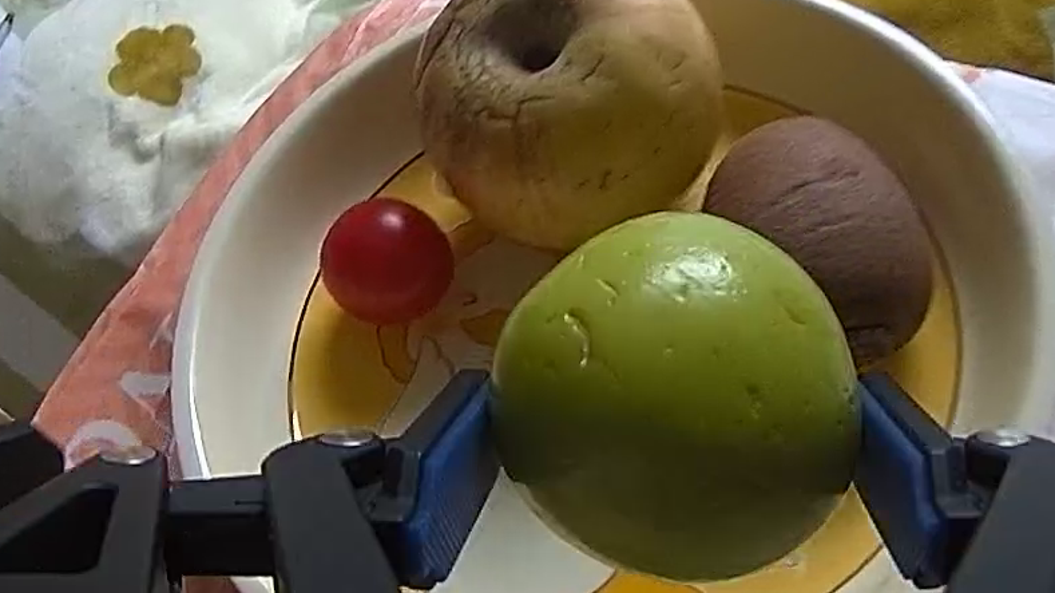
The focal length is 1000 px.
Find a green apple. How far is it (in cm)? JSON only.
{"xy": [675, 390], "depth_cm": 11.5}
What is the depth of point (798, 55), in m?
0.259
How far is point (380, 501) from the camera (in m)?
0.097
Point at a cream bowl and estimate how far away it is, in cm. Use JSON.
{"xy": [1023, 256], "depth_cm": 20.5}
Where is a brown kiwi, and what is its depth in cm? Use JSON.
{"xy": [829, 229], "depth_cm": 20.6}
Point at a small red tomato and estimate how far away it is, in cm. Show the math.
Location: (388, 260)
Endpoints: (329, 226), (440, 300)
Span in the image = √((440 − 329)² + (300 − 226)²) = 133 px
Actual span ≈ 3.3 cm
Depth = focal length × actual span / span in the image = 1000 × 3.3 / 133 = 24.8 cm
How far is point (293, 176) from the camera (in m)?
0.251
